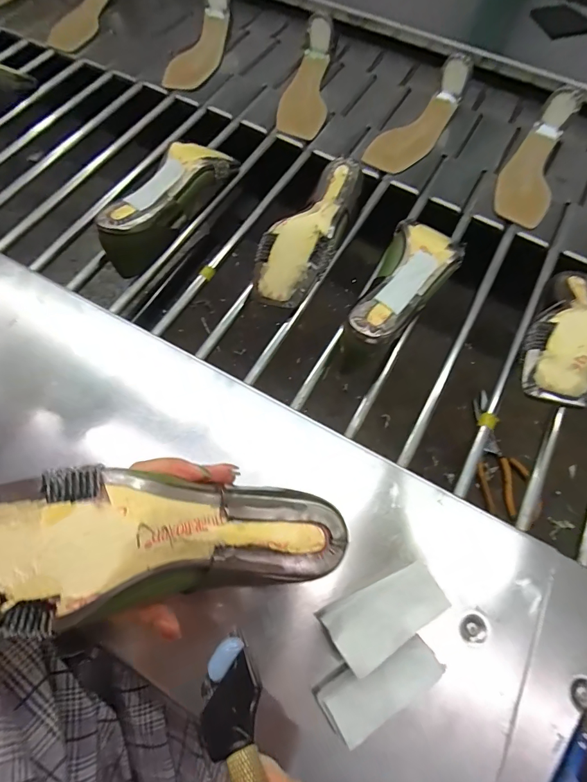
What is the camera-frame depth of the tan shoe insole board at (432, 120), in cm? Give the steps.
Edge pixels: (472, 62), (375, 169)
True size parallel to the image plane ≈ 22.7 cm
Size in pixels = √((472 − 375)² + (169 − 62)²) = 144 px
Focal length ≈ 390 px
Depth = focal length × true size / size in pixels = 390 × 22.7 / 144 = 61.5 cm
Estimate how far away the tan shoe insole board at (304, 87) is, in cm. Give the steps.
Edge pixels: (329, 18), (290, 136)
True size parallel to the image plane ≈ 20.5 cm
Size in pixels = √((329 − 290)² + (136 − 18)²) = 124 px
Depth = focal length × true size / size in pixels = 390 × 20.5 / 124 = 64.5 cm
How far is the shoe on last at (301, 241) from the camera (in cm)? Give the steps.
Edge pixels: (359, 164), (257, 300)
True size parallel to the image plane ≈ 21.6 cm
Size in pixels = √((359 − 257)² + (300 − 164)²) = 170 px
Depth = focal length × true size / size in pixels = 390 × 21.6 / 170 = 49.6 cm
